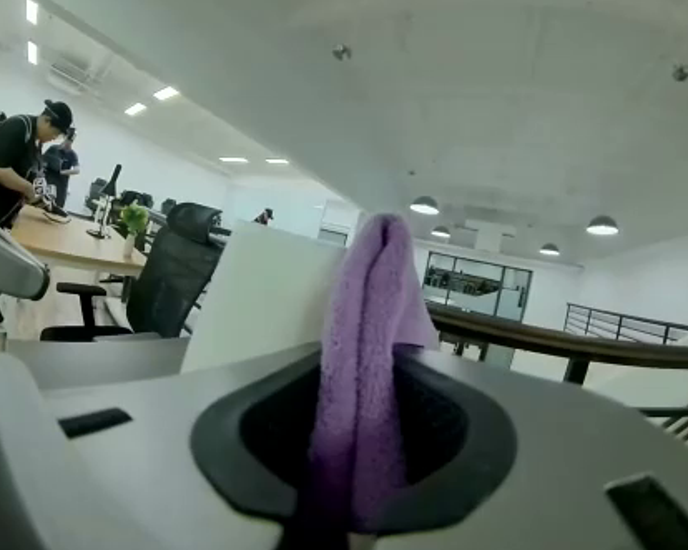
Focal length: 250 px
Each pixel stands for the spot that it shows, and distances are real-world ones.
point 559,175 / point 399,32 distance: 3.6 m.
larger camera distance point 559,175 or point 235,65: Point 559,175.
point 459,78 to point 373,152 straight line: 2.1 m.
estimated depth of point 577,173: 3.0 m.
deeper of point 373,152 and point 318,260: Point 373,152.
depth reading for point 399,32: 1.8 m.
point 459,78 camera range: 2.2 m.
